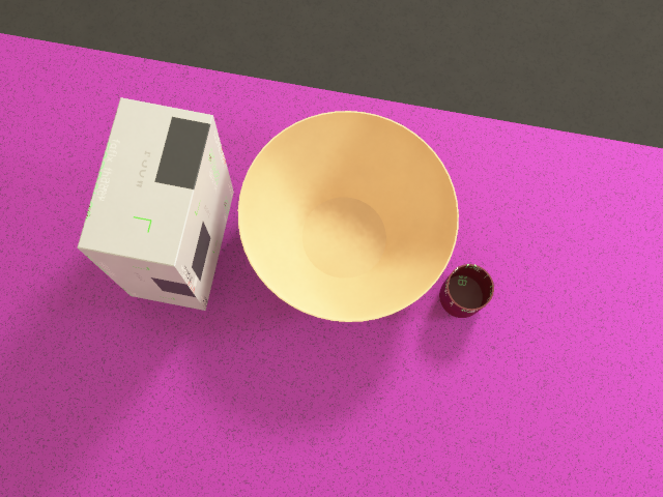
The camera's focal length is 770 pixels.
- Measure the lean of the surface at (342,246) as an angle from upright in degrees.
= 90
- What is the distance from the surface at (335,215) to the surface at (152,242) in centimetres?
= 24.3
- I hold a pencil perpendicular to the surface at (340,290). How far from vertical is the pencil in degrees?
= 44
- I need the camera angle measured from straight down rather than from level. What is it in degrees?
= 15
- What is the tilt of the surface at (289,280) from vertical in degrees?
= 39
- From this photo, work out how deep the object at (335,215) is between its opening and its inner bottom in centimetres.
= 8.1
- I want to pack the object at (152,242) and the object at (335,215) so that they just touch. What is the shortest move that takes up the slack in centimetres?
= 2.0
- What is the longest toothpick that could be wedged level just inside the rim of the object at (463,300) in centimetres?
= 4.1
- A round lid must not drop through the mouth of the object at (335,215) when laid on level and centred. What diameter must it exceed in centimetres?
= 19.6
